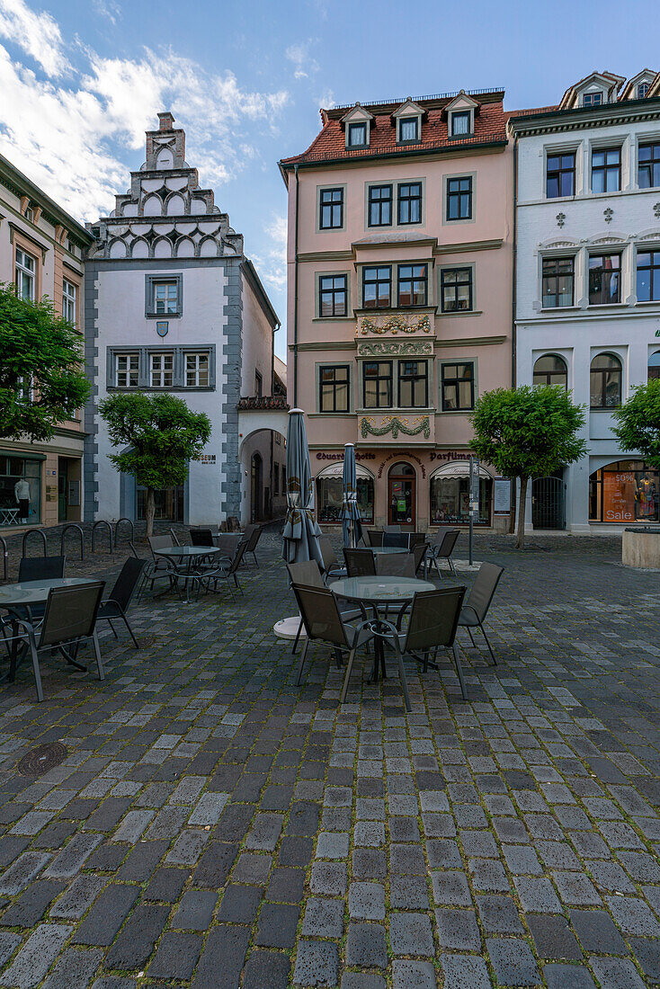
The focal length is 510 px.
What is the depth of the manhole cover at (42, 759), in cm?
335.0
